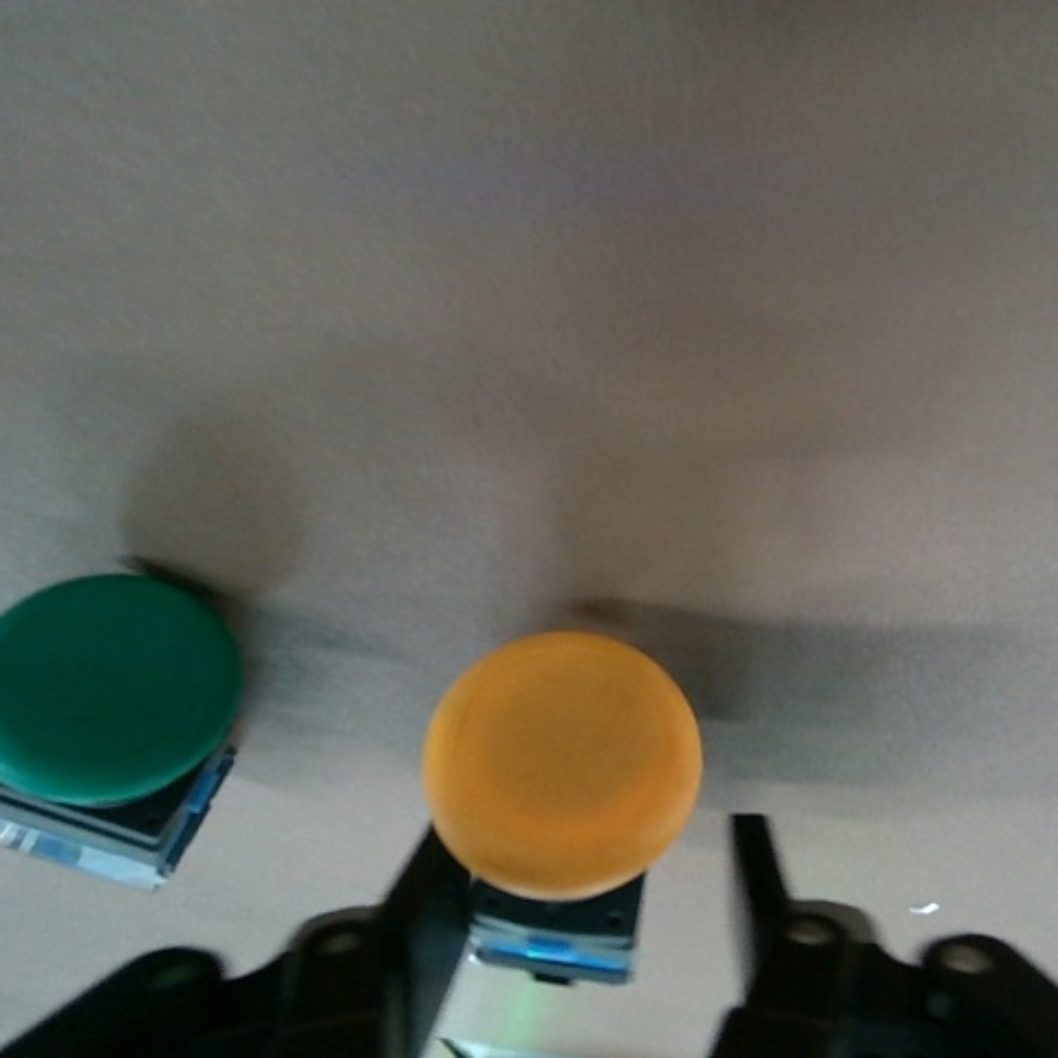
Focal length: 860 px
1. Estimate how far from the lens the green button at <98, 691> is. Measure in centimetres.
13.2
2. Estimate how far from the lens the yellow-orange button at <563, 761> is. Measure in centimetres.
11.2
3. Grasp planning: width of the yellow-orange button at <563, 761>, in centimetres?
3.6
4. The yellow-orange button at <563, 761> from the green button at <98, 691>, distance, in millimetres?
78
